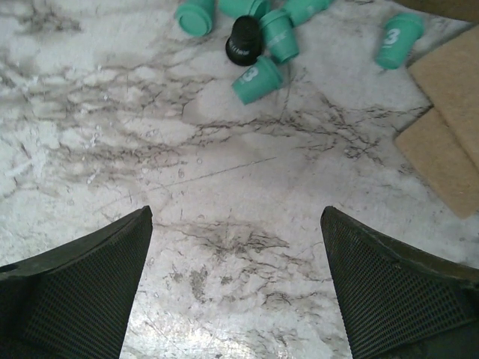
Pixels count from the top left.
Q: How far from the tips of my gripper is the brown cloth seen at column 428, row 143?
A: About 238 millimeters.
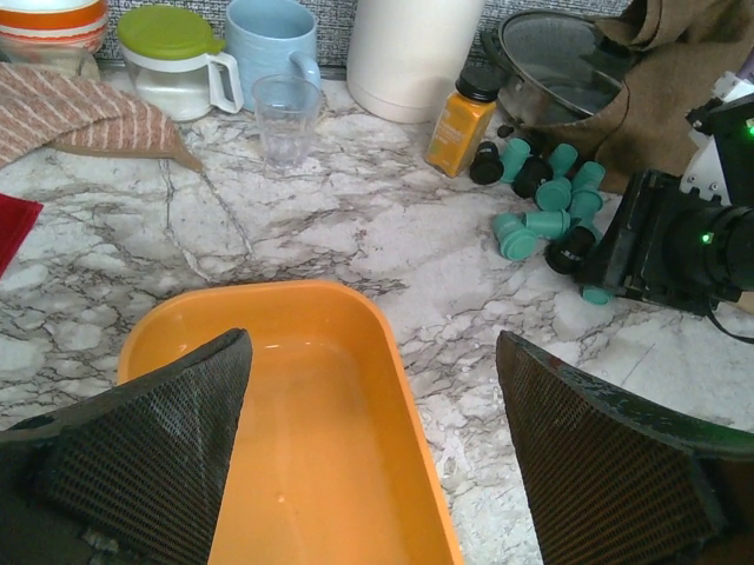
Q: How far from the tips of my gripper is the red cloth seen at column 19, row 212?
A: About 367 millimeters.
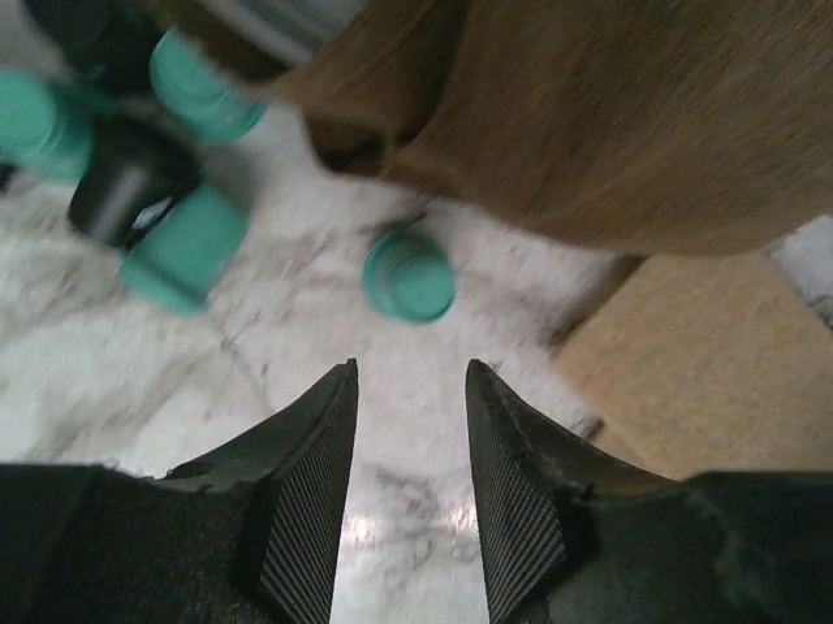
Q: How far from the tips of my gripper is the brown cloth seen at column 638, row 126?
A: About 89 millimeters.
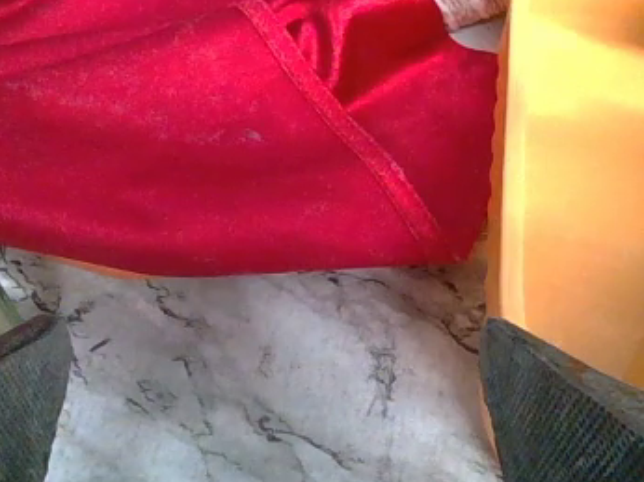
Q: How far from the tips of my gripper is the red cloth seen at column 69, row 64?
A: About 128 millimeters.
